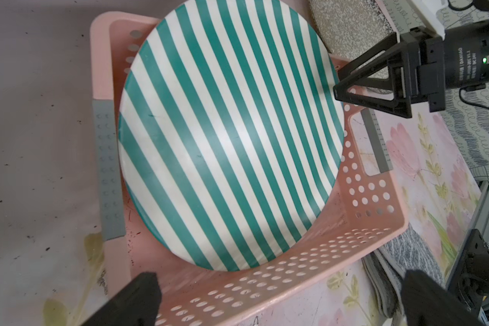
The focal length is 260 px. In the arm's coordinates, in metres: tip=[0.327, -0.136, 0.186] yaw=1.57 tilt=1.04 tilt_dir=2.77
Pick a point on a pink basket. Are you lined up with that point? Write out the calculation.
Pink basket: at (210, 300)
Going straight down, the gripper lands at: (180, 282)
Offset right in the image ≈ 0.017 m
Offset up in the image ≈ -0.011 m
Image right, in the arm's axes = (cos(yaw), sin(yaw)) = (cos(1.57), sin(1.57)) = (0.001, 1.000)
Image up, in the arm's axes = (-sin(yaw), cos(yaw)) = (-1.000, 0.001)
Move = offset right × image right + offset up × image up = 0.017 × (0.001, 1.000) + (-0.011) × (-1.000, 0.001) = (0.011, 0.017) m
New position = tip + move = (0.327, -0.136) + (0.011, 0.017) = (0.338, -0.119) m
Distance to move = √(0.011² + 0.017²) = 0.02025 m
Lined up (within 0.02 m)? 0.02025 ≥ 0.02, so no
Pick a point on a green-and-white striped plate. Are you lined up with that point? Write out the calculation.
Green-and-white striped plate: at (230, 129)
Going straight down, the gripper lands at: (180, 282)
Offset right in the image ≈ 0.013 m
Offset up in the image ≈ 0.119 m
Image right, in the arm's axes = (cos(yaw), sin(yaw)) = (cos(1.57), sin(1.57)) = (0.001, 1.000)
Image up, in the arm's axes = (-sin(yaw), cos(yaw)) = (-1.000, 0.001)
Move = offset right × image right + offset up × image up = 0.013 × (0.001, 1.000) + 0.119 × (-1.000, 0.001) = (-0.119, 0.013) m
New position = tip + move = (0.327, -0.136) + (-0.119, 0.013) = (0.208, -0.123) m
Distance to move = √((-0.119)² + 0.013²) = 0.120 m
Lined up (within 0.02 m)? 0.120 ≥ 0.02, so no
